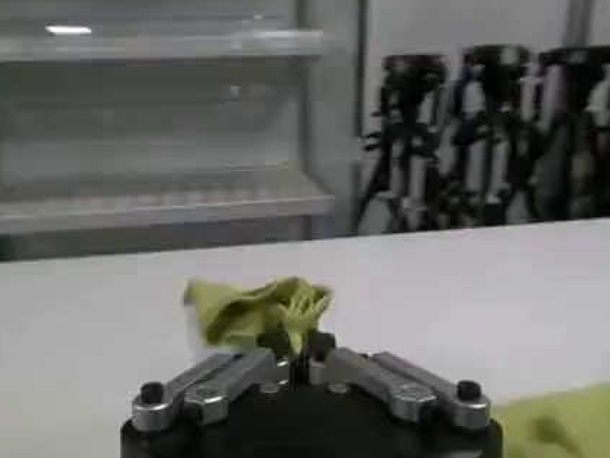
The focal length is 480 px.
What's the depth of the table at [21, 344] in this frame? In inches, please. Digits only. 16.7
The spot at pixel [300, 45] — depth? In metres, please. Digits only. 1.053
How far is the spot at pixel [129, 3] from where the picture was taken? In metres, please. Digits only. 1.286
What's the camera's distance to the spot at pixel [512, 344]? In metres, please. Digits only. 0.443
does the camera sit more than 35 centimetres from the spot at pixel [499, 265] yes
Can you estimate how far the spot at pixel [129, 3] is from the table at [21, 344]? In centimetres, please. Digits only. 115.5
